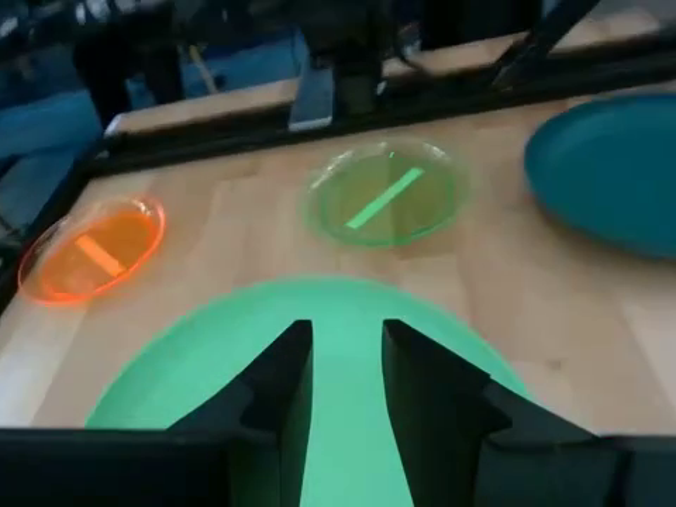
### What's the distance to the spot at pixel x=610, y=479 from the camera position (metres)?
0.039 m

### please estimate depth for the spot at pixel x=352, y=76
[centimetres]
48.9 cm

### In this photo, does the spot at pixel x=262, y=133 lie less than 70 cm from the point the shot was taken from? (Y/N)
Y

